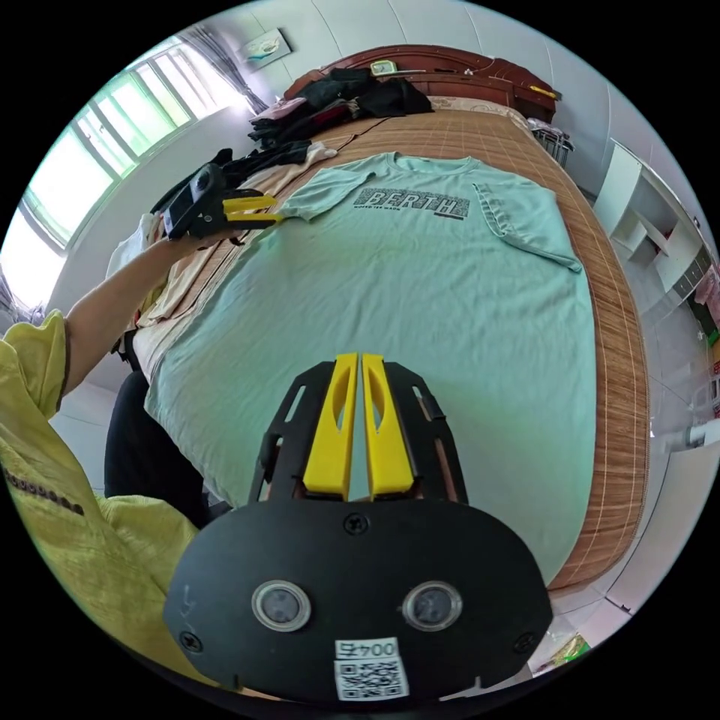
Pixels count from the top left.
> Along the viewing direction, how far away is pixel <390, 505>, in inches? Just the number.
1.9
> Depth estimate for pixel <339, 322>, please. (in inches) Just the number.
9.2
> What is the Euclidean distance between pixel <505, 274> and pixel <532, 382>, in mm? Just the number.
137
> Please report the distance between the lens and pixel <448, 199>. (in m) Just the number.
0.274
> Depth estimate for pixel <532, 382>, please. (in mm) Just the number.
161
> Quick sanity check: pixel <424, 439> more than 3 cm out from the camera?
Yes
